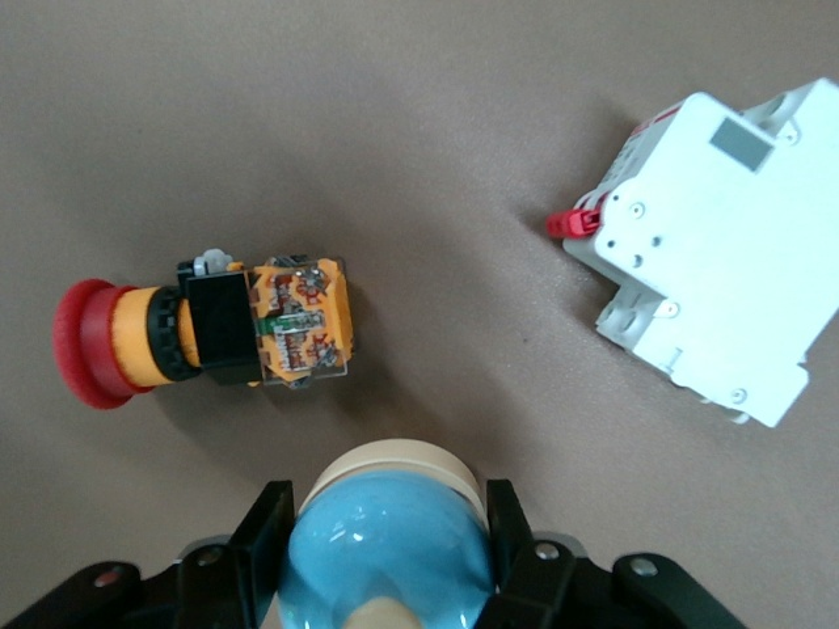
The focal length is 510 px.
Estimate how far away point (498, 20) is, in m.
0.15
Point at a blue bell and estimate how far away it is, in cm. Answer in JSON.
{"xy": [387, 536], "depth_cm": 11.5}
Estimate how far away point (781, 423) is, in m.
0.16
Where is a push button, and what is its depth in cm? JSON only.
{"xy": [197, 336], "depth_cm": 13.6}
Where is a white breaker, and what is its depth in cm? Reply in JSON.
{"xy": [715, 249], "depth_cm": 12.3}
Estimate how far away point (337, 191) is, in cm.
15.8
